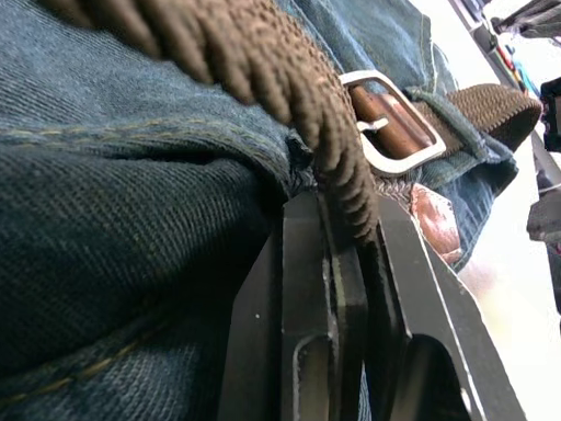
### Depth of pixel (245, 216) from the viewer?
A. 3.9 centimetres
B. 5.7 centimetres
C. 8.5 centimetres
C

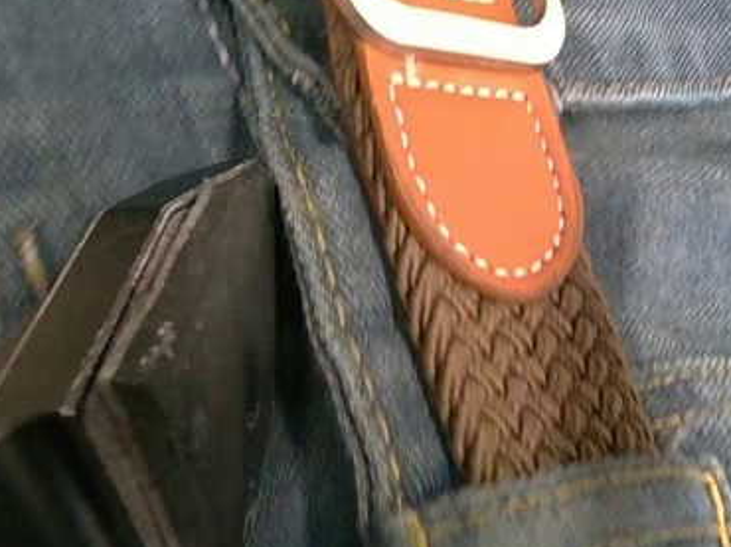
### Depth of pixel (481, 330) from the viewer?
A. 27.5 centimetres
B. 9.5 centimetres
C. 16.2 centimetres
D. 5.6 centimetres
B

